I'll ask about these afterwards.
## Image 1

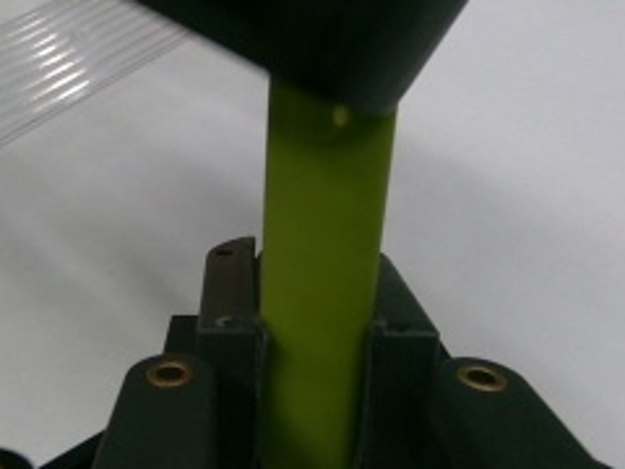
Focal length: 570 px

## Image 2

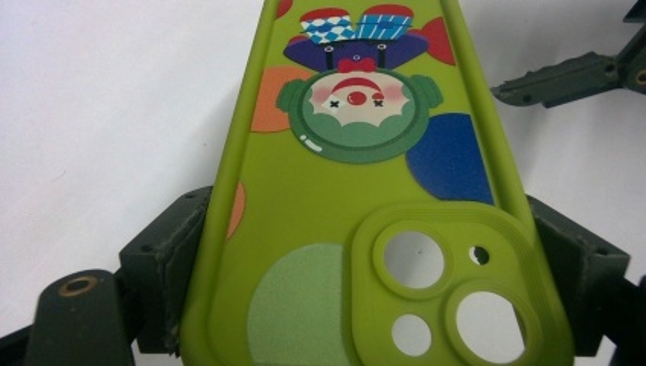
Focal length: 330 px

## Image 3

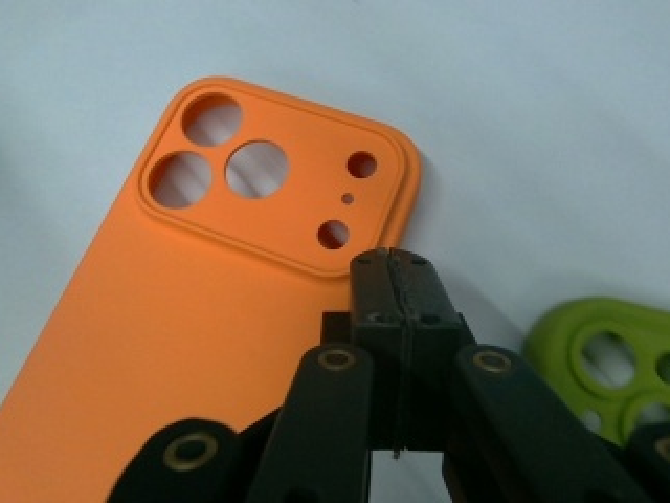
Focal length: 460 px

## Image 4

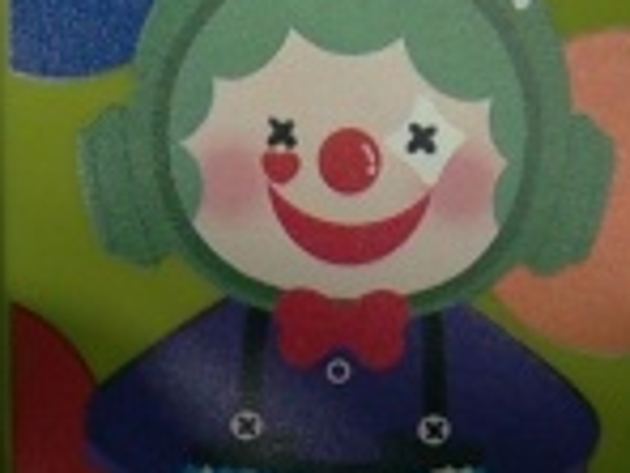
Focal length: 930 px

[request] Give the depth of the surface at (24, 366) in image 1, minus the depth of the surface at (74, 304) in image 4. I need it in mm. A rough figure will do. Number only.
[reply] 102
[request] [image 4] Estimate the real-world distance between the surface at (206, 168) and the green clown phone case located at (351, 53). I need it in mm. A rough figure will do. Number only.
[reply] 15
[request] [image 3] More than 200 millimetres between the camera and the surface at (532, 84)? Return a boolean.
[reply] false
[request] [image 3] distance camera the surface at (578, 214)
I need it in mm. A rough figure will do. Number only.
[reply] 123
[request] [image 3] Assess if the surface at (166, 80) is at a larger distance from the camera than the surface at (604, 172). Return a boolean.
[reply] true
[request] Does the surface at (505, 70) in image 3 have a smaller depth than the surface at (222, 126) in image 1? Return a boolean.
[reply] true
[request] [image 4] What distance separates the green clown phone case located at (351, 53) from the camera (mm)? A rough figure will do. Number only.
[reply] 73
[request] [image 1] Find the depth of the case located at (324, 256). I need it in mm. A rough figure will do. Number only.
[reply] 73
